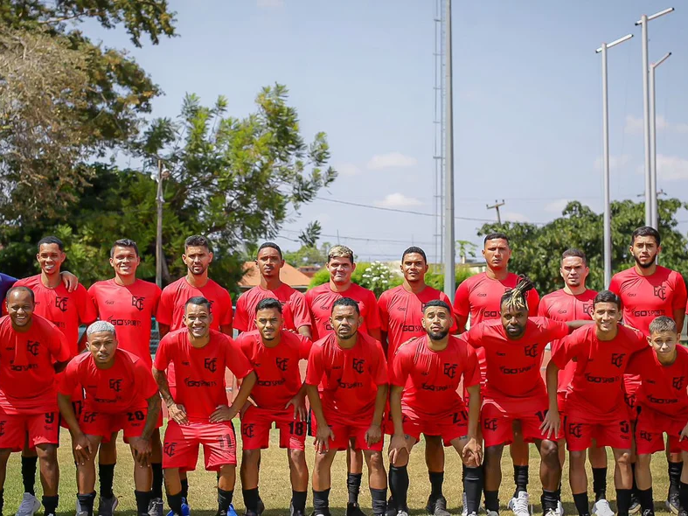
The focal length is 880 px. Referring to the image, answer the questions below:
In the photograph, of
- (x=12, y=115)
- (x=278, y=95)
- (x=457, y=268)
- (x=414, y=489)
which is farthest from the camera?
(x=457, y=268)

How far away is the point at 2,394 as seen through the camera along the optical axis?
24.0 ft

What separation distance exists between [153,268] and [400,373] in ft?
75.4

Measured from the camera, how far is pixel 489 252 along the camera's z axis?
808 cm

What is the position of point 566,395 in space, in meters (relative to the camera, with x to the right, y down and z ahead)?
(1.91, 1.18, 7.62)

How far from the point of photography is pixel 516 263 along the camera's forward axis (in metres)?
39.7

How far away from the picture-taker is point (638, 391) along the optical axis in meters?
7.59

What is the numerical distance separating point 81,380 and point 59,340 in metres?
0.41

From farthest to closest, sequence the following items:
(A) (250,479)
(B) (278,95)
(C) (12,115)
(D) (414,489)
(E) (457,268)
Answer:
(E) (457,268), (B) (278,95), (C) (12,115), (D) (414,489), (A) (250,479)

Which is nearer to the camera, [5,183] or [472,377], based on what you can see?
[472,377]

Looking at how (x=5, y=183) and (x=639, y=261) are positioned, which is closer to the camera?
(x=639, y=261)

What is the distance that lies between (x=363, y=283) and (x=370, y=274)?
3.93 ft

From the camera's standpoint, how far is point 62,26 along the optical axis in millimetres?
29671

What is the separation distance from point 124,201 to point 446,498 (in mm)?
22825

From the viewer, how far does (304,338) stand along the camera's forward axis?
304 inches

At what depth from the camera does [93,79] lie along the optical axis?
2836 cm

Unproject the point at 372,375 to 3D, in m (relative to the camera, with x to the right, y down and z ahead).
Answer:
(0.24, 0.98, 7.35)

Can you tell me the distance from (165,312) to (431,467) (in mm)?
2772

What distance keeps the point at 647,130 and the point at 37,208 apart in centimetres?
1767

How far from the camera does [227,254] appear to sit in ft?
102

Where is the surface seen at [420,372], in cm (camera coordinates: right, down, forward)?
(63, 94, 729)

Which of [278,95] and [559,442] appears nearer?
[559,442]

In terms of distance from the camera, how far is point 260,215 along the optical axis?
31087 mm
